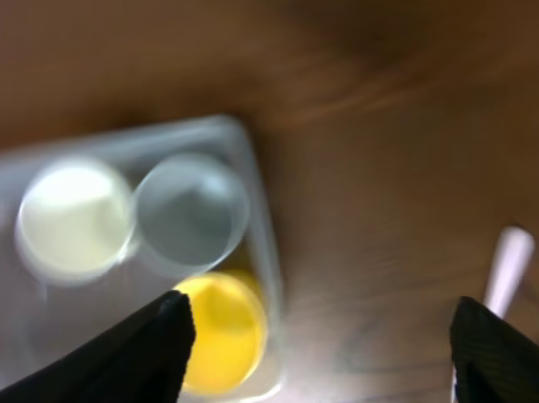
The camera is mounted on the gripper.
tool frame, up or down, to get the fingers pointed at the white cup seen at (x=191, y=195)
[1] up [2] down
2

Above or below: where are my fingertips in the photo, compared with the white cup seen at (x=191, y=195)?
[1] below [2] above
1

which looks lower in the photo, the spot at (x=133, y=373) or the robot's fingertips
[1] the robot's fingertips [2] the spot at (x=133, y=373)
2

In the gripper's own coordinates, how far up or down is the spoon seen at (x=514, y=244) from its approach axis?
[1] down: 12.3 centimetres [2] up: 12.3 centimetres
1

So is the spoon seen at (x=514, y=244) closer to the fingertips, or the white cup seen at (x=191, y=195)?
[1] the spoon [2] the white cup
2

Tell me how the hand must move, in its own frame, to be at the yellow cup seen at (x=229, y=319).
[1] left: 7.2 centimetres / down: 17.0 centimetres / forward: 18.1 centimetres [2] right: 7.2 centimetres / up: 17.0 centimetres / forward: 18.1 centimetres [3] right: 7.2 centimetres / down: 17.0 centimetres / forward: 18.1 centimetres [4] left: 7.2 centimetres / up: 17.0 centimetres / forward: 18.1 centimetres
1

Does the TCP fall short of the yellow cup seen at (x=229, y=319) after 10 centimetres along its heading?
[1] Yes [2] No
1

